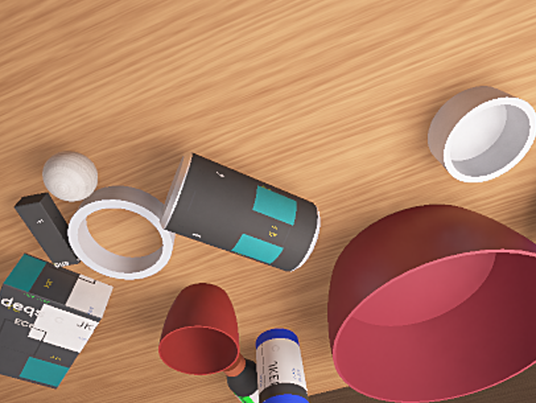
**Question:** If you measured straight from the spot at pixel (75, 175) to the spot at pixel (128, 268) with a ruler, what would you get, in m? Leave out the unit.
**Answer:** 0.115

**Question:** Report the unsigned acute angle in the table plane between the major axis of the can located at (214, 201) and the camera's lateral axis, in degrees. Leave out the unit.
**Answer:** 27

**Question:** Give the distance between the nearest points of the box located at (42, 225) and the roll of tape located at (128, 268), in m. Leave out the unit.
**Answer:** 0.007

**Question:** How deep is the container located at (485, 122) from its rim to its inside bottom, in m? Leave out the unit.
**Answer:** 0.030

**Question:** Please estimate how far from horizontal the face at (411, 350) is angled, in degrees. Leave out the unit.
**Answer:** 76

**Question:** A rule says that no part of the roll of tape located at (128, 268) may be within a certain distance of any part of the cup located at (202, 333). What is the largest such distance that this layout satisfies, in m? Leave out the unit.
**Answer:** 0.042

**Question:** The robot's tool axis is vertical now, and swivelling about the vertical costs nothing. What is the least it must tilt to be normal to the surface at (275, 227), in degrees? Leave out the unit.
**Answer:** 31

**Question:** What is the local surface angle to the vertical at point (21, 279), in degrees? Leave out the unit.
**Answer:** 0

